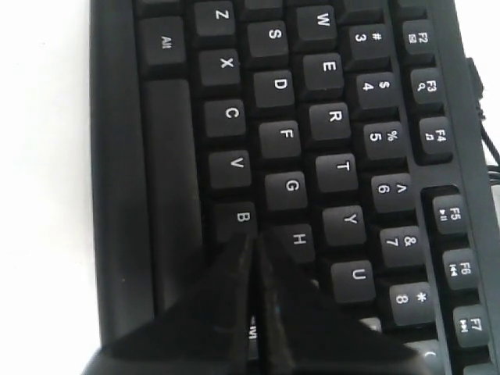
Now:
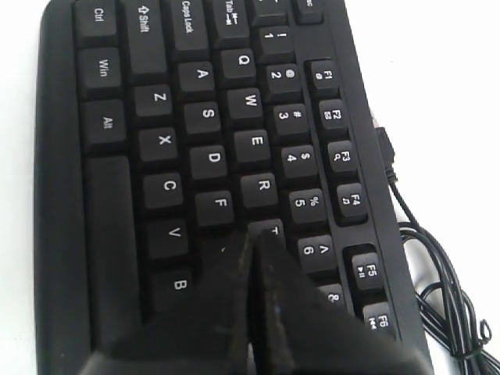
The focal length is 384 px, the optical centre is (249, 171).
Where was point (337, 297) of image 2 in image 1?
[414, 240]
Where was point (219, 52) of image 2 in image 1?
out of view
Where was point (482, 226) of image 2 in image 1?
out of view
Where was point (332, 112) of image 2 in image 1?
[418, 34]
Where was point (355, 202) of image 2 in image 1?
[439, 138]
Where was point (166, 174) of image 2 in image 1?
[228, 100]
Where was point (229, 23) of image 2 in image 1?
out of view
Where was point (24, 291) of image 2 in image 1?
[84, 218]
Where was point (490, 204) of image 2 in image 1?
out of view
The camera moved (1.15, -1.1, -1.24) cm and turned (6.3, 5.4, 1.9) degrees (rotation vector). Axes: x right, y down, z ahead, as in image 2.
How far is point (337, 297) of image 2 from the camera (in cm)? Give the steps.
In image 1: (414, 240)
Lens distortion: small
With the camera's turn undone = (414, 240) rotated by (-6.3, -5.4, -1.9) degrees = (379, 276)
Parallax in x = 379 − 337 = 42 px
Pixels from centre = 379 − 249 = 130 px
Depth = (focal length × move right − pixels from centre × move ahead) ÷ parallax = (384 × 1.15 − 130 × (-1.24)) ÷ 42 = (441.6 − (-161.2)) ÷ 42 = 602.8 ÷ 42 = 14.4 cm
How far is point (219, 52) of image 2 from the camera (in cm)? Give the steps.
In image 1: out of view, so can't triangulate
Depth ≈ 16.8 cm
